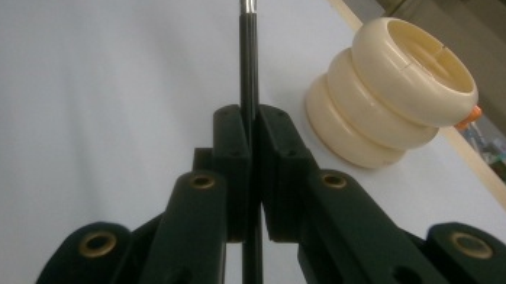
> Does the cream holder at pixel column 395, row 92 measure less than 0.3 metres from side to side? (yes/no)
Yes.
